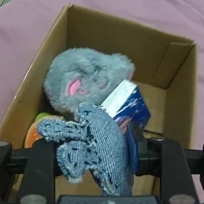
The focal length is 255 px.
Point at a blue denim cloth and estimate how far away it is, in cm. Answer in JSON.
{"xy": [90, 146], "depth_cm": 11.0}
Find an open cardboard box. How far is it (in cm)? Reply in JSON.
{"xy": [182, 85], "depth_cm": 27.1}
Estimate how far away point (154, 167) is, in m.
0.100
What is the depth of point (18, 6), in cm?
38.7
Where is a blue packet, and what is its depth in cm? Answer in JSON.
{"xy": [131, 109], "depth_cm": 23.8}
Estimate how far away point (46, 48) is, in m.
0.241
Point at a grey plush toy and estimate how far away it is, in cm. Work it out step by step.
Position in the image: (87, 78)
Endpoints: (50, 103), (111, 53)
Apparent size = sqrt((111 - 50)**2 + (103 - 53)**2) = 79 px
Real size ~ 8.4 cm
Distance from the camera = focal length * real size / apparent size = 255 * 8.4 / 79 = 27.1 cm
